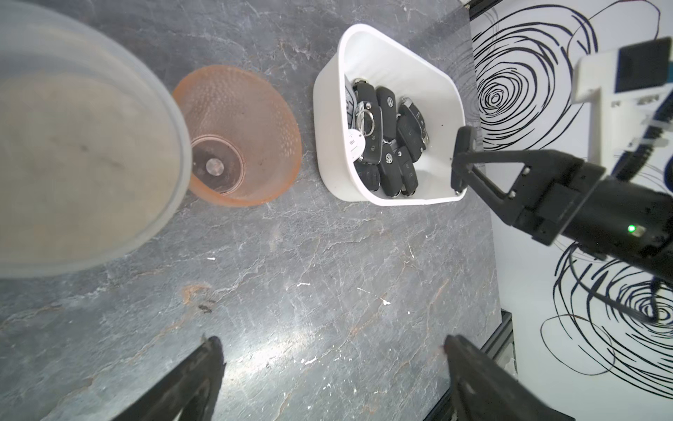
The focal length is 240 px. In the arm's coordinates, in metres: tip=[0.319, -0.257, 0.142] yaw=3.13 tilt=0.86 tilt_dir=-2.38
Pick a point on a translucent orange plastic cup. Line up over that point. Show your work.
Translucent orange plastic cup: pixel (236, 135)
Going straight down, the gripper lands at: (232, 289)
Error right in the image ≈ -0.005 m
Error up in the image ≈ 0.119 m
Image right, in the arm's axes = (cos(yaw), sin(yaw)) = (cos(3.13), sin(3.13)) = (-1.000, 0.012)
Image up, in the arm's axes = (-sin(yaw), cos(yaw)) = (-0.012, -1.000)
Move = error right × image right + error up × image up = -0.005 × (-1.000, 0.012) + 0.119 × (-0.012, -1.000) = (0.004, -0.119) m
New position = tip + move = (0.319, -0.257) + (0.004, -0.119) = (0.323, -0.376) m
Length of the move = √(0.004² + (-0.119)²) = 0.119 m
Lined up to begin with (within 0.02 m)? 0.119 ≥ 0.02, so no
